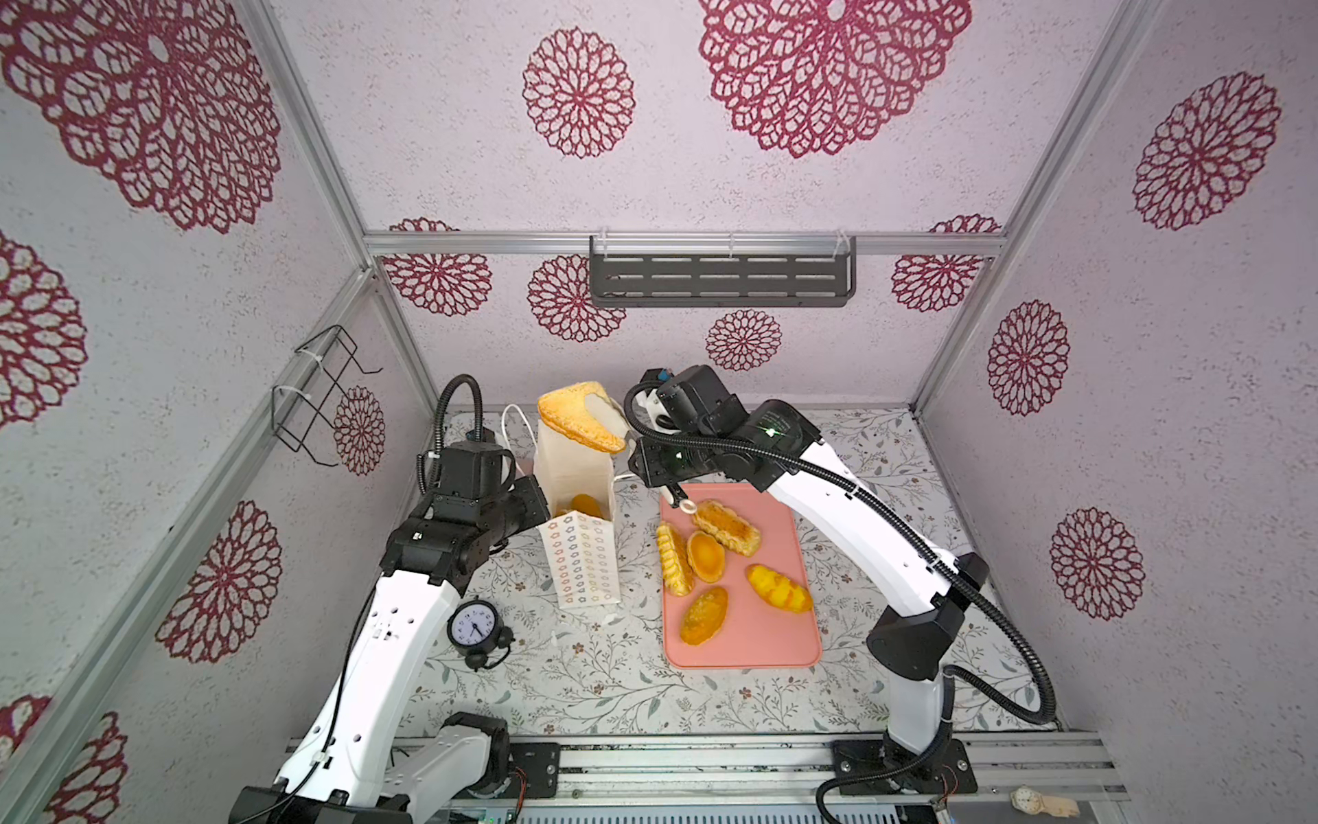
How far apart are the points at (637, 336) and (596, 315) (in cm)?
10.0
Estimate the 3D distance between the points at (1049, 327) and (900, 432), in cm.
36.8
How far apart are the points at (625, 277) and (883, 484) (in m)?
0.696
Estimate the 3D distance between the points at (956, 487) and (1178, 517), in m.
0.482
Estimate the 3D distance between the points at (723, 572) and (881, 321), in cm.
64.7
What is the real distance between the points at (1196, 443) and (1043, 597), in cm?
36.8
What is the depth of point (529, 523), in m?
0.669
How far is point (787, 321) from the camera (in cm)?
111.4
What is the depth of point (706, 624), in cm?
84.6
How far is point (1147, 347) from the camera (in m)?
0.712
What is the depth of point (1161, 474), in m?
0.692
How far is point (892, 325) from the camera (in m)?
1.122
